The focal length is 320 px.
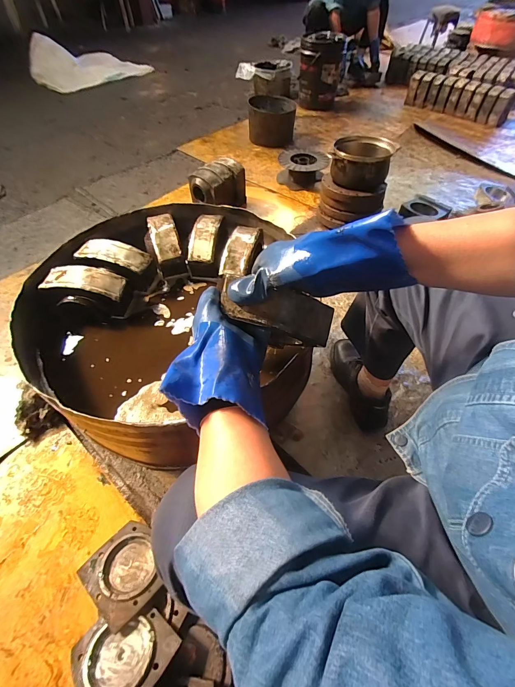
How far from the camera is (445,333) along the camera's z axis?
20.14 inches

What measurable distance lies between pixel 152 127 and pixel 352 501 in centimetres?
259.0

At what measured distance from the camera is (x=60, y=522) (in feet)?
2.611

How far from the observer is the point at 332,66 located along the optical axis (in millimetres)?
1955

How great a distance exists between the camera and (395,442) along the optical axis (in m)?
0.442

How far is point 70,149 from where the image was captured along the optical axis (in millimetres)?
2019

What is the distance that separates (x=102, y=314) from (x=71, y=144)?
6.667 ft

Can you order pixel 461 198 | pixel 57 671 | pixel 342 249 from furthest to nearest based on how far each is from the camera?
pixel 461 198 → pixel 57 671 → pixel 342 249

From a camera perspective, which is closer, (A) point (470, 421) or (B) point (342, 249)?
(A) point (470, 421)

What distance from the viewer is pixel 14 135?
78.21 inches

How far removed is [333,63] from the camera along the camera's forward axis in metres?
1.990

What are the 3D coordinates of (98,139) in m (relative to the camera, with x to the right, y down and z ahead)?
(-1.049, -1.348, 2.110)

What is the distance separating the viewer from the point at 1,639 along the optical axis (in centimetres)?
69.0

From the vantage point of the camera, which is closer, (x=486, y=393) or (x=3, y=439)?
(x=486, y=393)

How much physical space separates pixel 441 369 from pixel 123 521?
2.569 ft

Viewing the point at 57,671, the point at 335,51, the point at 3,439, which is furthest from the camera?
the point at 335,51

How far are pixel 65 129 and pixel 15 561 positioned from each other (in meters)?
2.556

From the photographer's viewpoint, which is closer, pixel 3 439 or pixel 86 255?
pixel 86 255

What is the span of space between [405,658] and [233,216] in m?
0.815

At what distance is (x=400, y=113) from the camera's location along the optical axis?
2.199 meters

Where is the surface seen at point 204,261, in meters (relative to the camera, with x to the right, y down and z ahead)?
(-0.119, -0.186, 0.721)

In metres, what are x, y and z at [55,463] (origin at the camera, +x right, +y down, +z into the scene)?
(-0.550, 0.326, 0.869)

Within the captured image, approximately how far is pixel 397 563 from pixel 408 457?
0.222 metres
